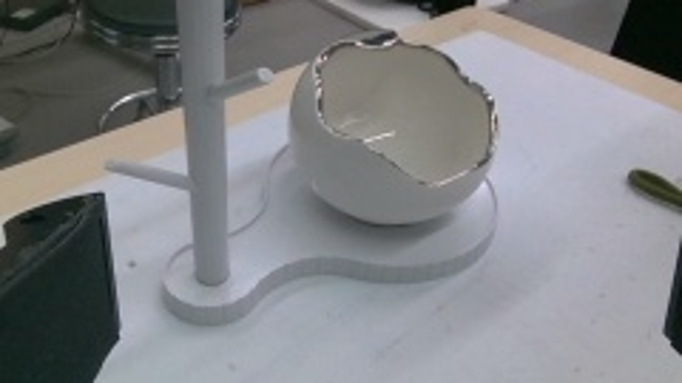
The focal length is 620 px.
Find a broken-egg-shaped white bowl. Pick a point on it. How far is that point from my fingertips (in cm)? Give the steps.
Where the fingertips would meet: pixel (385, 224), depth ≈ 11.2 cm
Broken-egg-shaped white bowl: pixel (390, 114), depth ≈ 44.1 cm
Forward = object depth − fingertip depth = 44.1 − 11.2 = 32.9 cm
Right of the fingertips ≈ 3.5 cm
Down from the fingertips ≈ -5.9 cm
Total distance = √(forward² + right² + down²) = √(32.9² + 3.5² + (-5.9)²) = 33.6 cm
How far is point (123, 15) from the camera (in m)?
1.156
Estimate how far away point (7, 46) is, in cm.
200.7
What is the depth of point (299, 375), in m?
0.330
